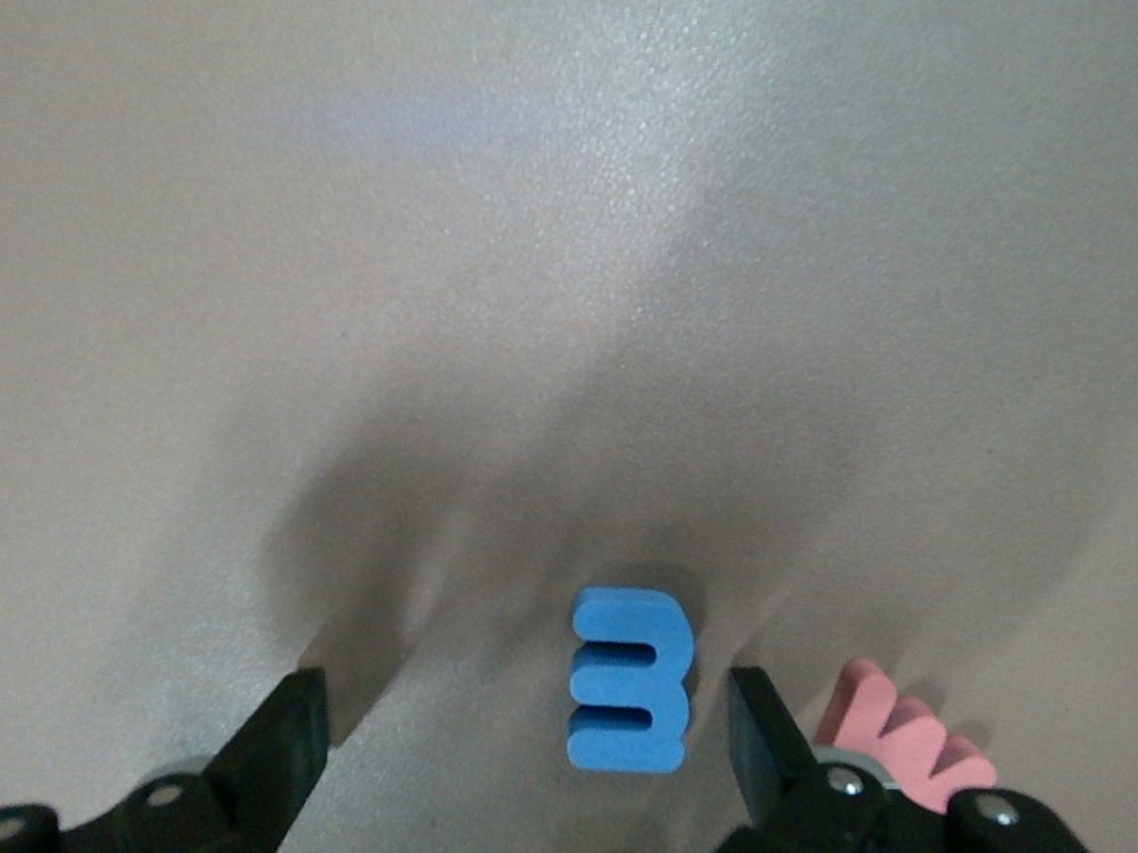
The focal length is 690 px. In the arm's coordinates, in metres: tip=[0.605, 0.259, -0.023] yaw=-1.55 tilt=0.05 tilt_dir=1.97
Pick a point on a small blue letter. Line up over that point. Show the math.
Small blue letter: pixel (632, 681)
Spot straight below the gripper: (527, 679)
Offset right in the picture ~ 0.024 m
Offset up in the picture ~ 0.012 m
Picture right, in the arm's axes = (cos(yaw), sin(yaw)) = (cos(-1.55), sin(-1.55)) = (0.021, -1.000)
Picture up, in the arm's axes = (-sin(yaw), cos(yaw)) = (1.000, 0.021)
Move = offset right * picture right + offset up * picture up = 0.024 * (0.021, -1.000) + 0.012 * (1.000, 0.021) = (0.013, -0.024) m
Target = tip + move = (0.605, 0.259) + (0.013, -0.024) = (0.618, 0.235) m
Distance to move = sqrt(0.013**2 + (-0.024)**2) = 0.027 m
Lined up already (within 0.02 m)? 0.027 >= 0.02, so no
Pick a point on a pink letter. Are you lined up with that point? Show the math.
Pink letter: pixel (907, 736)
Spot straight below the gripper: (527, 679)
Offset right in the picture ~ 0.079 m
Offset up in the picture ~ 0.000 m
Picture right, in the arm's axes = (cos(yaw), sin(yaw)) = (cos(-1.55), sin(-1.55)) = (0.021, -1.000)
Picture up, in the arm's axes = (-sin(yaw), cos(yaw)) = (1.000, 0.021)
Move = offset right * picture right + offset up * picture up = 0.079 * (0.021, -1.000) + 0.000 * (1.000, 0.021) = (0.002, -0.079) m
Target = tip + move = (0.605, 0.259) + (0.002, -0.079) = (0.607, 0.180) m
Distance to move = sqrt(0.002**2 + (-0.079)**2) = 0.079 m
Lined up (within 0.02 m)? 0.079 >= 0.02, so no
